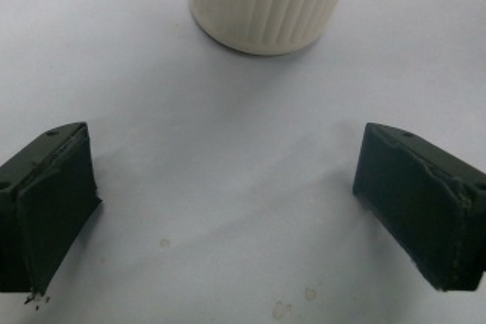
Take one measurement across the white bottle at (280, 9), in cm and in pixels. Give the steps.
Physical size ≈ 5.1 cm
Endpoints: (191, 9), (332, 9)
Size in the image = 332 - 191 = 141 px
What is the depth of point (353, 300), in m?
0.091
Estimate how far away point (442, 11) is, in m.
0.137
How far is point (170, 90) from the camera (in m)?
0.118
